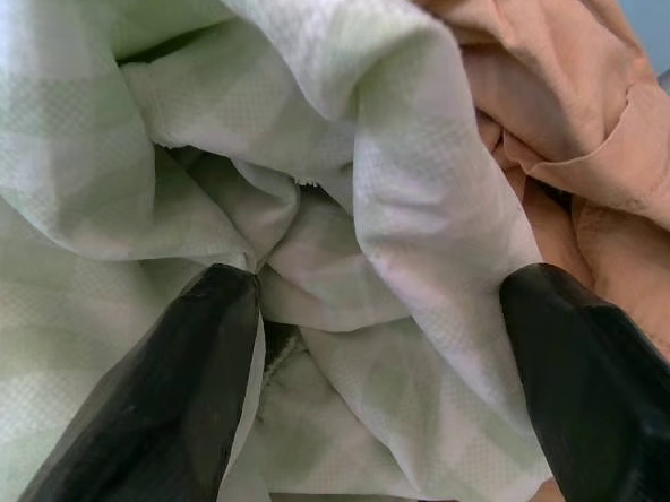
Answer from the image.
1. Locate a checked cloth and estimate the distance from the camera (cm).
(355, 170), 8 centimetres
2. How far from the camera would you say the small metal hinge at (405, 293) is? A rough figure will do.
no small metal hinge visible
